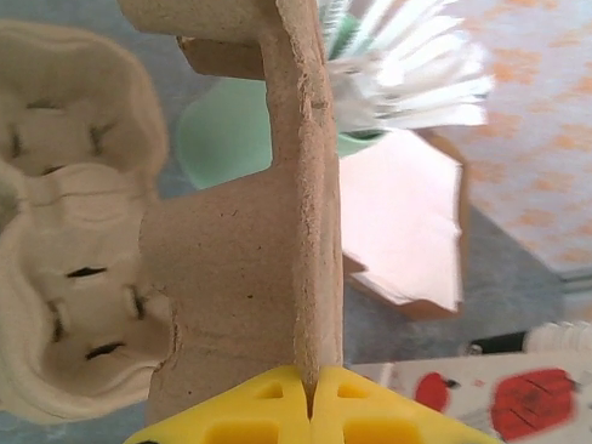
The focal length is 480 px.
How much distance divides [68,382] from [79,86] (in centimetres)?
17.3

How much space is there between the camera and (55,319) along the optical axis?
0.252m

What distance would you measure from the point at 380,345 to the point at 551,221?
1.335 ft

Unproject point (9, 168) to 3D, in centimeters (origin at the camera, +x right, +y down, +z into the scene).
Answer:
(-13.8, -2.6, 23.0)

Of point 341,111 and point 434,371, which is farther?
point 434,371

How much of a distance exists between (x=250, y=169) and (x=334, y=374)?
0.292m

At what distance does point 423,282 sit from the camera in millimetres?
501

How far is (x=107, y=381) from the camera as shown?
0.224 metres

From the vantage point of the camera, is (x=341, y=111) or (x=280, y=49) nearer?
(x=280, y=49)

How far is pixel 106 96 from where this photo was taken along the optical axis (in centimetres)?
29.2

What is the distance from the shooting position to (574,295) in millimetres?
851

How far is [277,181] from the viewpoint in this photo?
0.107 m

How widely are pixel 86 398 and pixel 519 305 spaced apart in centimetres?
66.1

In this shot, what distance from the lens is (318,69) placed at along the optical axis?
94 millimetres

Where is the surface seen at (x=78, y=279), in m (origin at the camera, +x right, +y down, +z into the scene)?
(-0.121, 0.032, 0.266)

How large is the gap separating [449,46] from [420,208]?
236 millimetres

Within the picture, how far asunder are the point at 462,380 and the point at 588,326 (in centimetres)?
21.2

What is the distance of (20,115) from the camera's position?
28.0 centimetres

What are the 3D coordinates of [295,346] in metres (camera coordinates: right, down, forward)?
(0.000, 0.022, 0.086)

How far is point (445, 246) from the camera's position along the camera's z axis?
54.2 centimetres

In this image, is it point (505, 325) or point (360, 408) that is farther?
point (505, 325)

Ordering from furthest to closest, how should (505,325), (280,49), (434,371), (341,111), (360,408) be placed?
1. (505,325)
2. (434,371)
3. (341,111)
4. (280,49)
5. (360,408)

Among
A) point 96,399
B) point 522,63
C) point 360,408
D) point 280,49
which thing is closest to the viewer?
point 360,408
